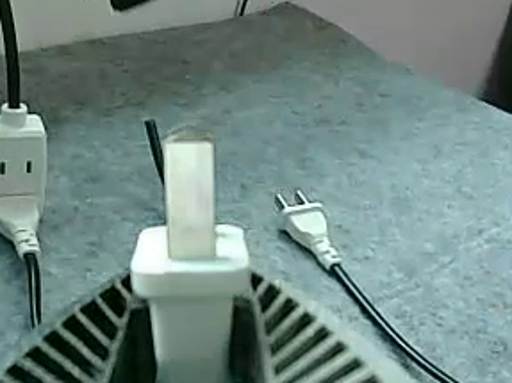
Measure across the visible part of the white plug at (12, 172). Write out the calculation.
True size: about 5.9 cm
Opposite edges: (12, 109), (12, 241)
Size in pixels = 241 - 109 = 132 px
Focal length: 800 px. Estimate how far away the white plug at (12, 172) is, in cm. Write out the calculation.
Depth = focal length * true size / size in pixels = 800 * 5.9 / 132 = 35.8 cm
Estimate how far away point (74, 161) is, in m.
0.443
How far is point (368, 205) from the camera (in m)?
0.464
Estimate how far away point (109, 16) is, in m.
0.603
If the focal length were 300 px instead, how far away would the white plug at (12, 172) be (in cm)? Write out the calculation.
Depth = focal length * true size / size in pixels = 300 * 5.9 / 132 = 13.4 cm
